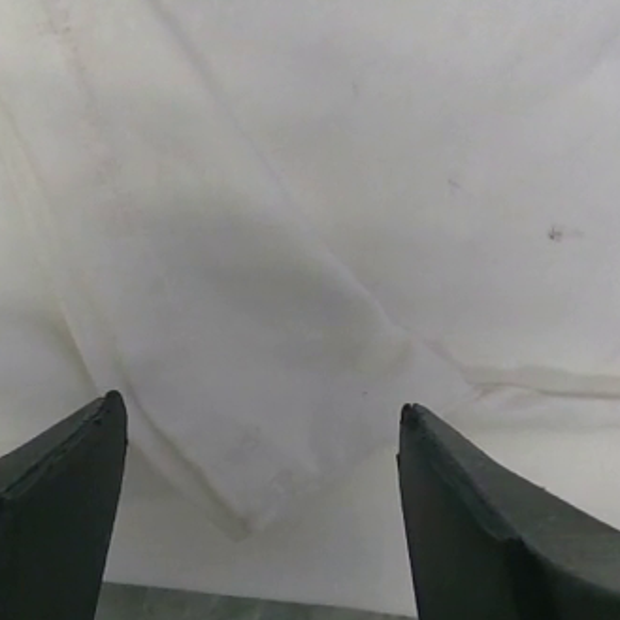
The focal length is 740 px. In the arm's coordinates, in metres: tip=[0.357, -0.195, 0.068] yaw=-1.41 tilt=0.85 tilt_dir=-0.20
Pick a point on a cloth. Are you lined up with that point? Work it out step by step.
Cloth: pixel (277, 157)
Going straight down, the gripper lands at: (192, 375)
Error right in the image ≈ 0.024 m
Error up in the image ≈ 0.059 m
Image right, in the arm's axes = (cos(yaw), sin(yaw)) = (cos(-1.41), sin(-1.41)) = (0.160, -0.987)
Image up, in the arm's axes = (-sin(yaw), cos(yaw)) = (0.987, 0.160)
Move = error right × image right + error up × image up = 0.024 × (0.160, -0.987) + 0.059 × (0.987, 0.160) = (0.062, -0.014) m
New position = tip + move = (0.357, -0.195) + (0.062, -0.014) = (0.419, -0.209) m
Distance to move = √(0.062² + (-0.014)²) = 0.064 m
Lined up (within 0.02 m)? 0.064 ≥ 0.02, so no
